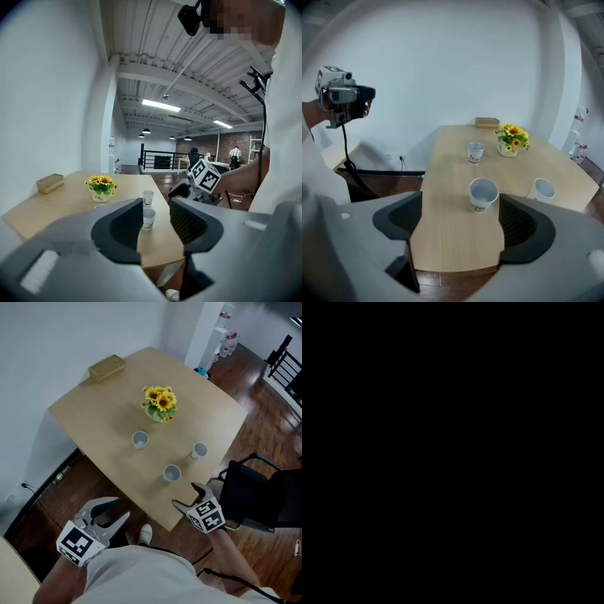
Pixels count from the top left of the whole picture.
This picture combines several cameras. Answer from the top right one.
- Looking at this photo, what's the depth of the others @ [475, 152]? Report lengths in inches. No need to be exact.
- The depth is 15 inches.
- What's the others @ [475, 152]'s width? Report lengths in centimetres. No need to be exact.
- 7 centimetres, roughly.
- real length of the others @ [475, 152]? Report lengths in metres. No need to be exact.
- It comes to about 0.10 metres.
